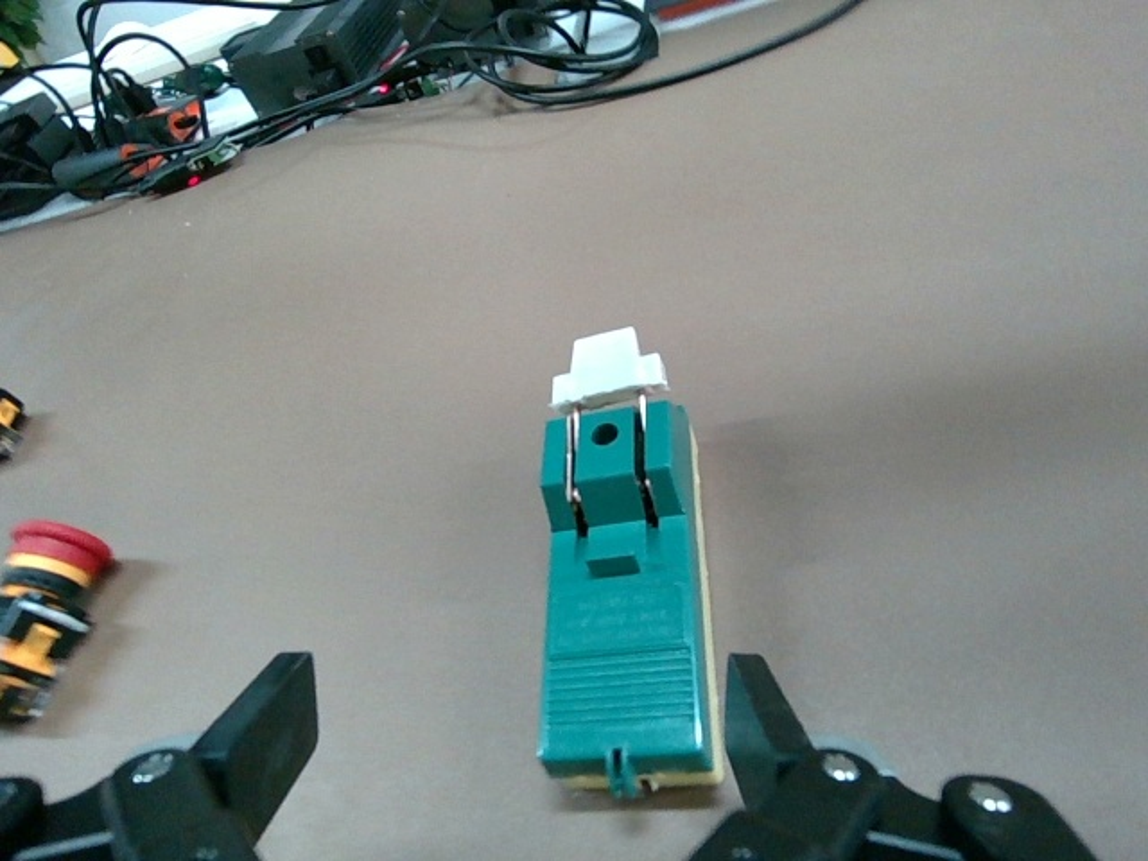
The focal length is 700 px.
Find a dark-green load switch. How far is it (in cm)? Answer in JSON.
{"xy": [632, 727], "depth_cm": 17.3}
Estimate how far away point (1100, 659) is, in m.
0.177
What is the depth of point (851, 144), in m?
0.353
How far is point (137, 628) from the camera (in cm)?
28.7
